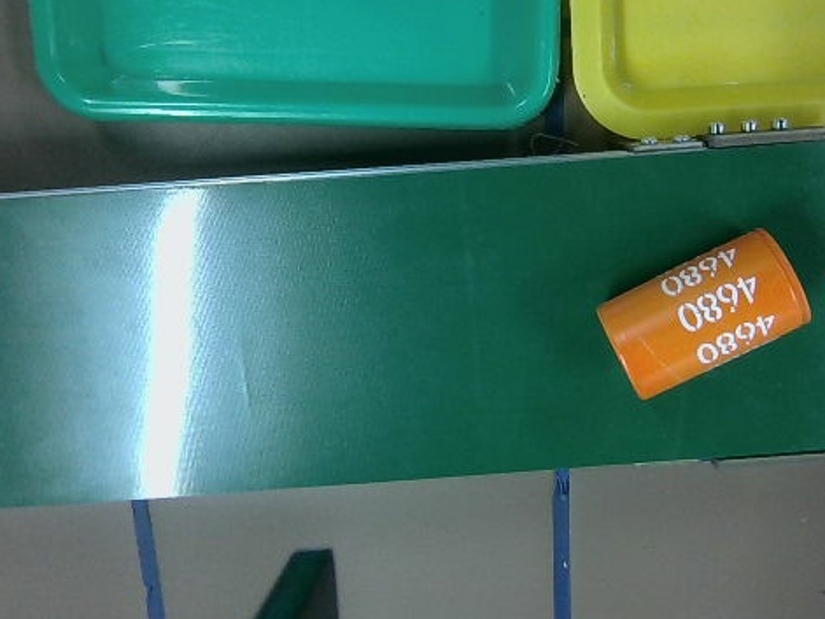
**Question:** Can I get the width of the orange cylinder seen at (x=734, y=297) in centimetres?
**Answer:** ~4.7 cm

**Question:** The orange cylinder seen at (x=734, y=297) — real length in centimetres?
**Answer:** ~8.3 cm

